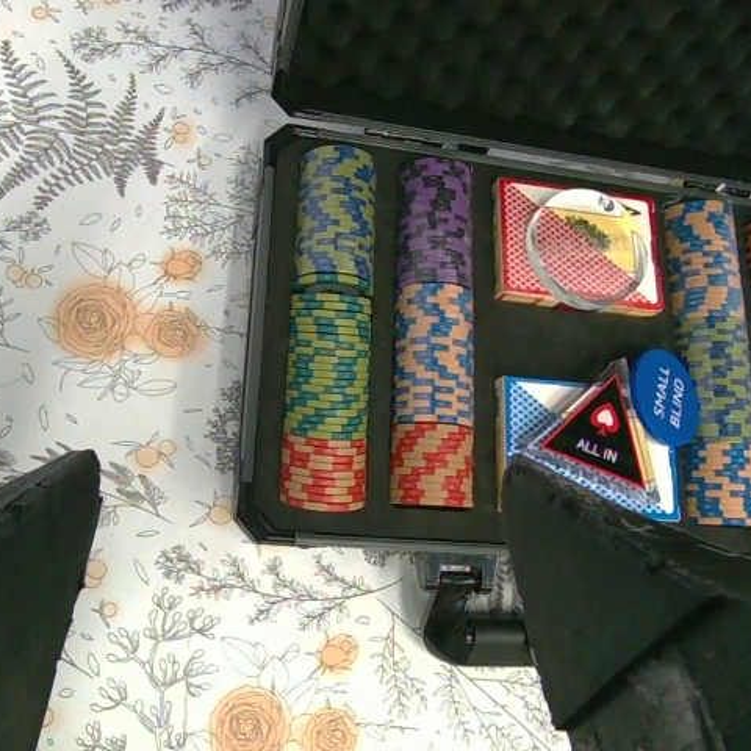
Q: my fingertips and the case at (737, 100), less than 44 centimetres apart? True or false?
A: true
